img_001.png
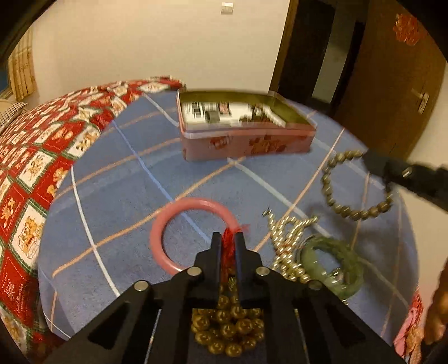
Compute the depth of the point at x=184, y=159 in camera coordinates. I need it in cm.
It's roughly 20.7 cm from the lens.

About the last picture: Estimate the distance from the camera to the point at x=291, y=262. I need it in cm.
That's 12.6 cm.

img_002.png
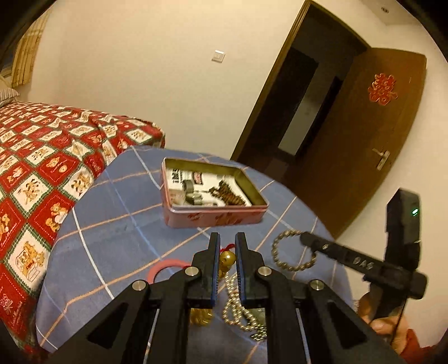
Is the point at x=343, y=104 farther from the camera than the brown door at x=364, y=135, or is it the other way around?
The point at x=343, y=104.

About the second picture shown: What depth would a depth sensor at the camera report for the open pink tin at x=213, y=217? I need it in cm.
29.1 cm from the camera.

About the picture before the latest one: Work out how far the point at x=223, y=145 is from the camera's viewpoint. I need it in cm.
It's roughly 20.2 cm from the lens.

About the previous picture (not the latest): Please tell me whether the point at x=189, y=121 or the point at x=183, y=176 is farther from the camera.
The point at x=189, y=121 is farther.

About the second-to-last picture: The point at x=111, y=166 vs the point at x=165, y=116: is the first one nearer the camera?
yes

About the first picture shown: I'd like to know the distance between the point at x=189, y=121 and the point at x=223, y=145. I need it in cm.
About 10.8 cm.

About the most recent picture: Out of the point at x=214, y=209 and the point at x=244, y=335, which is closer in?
The point at x=244, y=335 is the nearer one.

